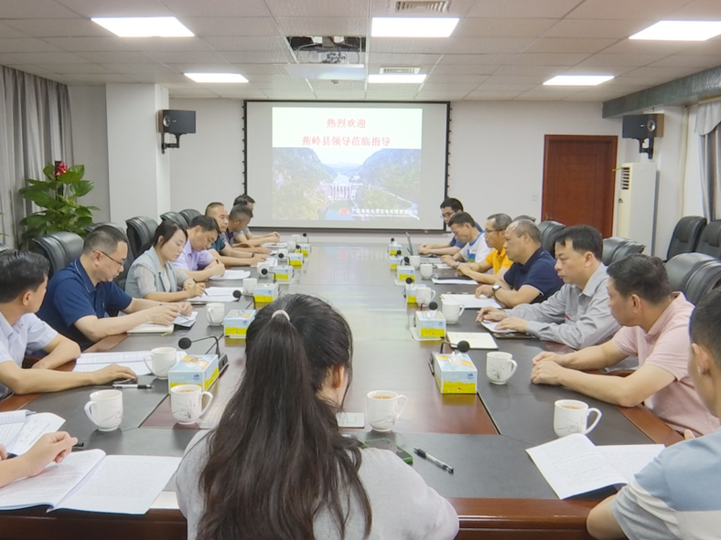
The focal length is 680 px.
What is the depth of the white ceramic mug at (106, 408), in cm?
168.4
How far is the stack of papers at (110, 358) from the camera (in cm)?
234.0
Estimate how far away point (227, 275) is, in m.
4.695
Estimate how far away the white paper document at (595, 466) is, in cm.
154.2
